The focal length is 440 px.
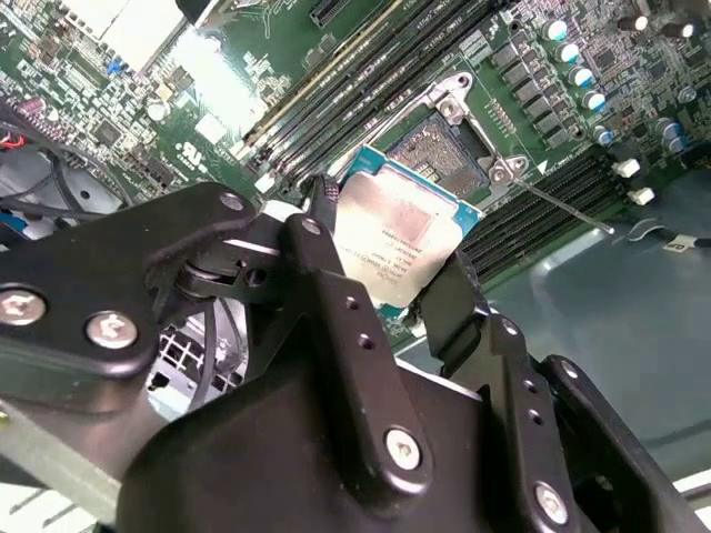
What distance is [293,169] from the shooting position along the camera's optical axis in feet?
0.797

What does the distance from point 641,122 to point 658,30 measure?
4.3 cm

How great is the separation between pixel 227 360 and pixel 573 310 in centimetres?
24.4

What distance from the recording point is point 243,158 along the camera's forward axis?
0.225 m

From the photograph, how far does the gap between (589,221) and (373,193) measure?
168 mm

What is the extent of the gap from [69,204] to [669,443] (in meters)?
0.312

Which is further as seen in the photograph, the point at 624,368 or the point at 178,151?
the point at 178,151

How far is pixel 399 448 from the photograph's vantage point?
6.3 centimetres

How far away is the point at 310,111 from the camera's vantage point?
226 mm

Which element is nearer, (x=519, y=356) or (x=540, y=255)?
(x=519, y=356)

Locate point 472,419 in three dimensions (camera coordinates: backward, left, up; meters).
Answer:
(-0.088, -0.024, -0.031)

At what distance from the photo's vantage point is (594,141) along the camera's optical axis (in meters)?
0.232

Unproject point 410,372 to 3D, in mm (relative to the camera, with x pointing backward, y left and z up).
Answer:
(-90, -12, -22)

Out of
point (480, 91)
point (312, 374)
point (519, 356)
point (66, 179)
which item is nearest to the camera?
point (312, 374)

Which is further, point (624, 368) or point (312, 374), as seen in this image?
point (624, 368)

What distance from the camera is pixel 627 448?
0.095 metres

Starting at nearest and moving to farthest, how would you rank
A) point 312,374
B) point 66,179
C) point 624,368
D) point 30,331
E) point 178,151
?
point 30,331
point 312,374
point 624,368
point 178,151
point 66,179

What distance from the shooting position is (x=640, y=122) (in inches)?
8.92

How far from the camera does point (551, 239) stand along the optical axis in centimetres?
26.4

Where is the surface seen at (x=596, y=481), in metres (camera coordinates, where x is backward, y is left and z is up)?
(-0.096, -0.053, -0.048)

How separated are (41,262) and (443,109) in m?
0.195

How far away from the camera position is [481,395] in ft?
0.324

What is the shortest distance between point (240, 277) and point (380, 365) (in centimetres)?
4.7
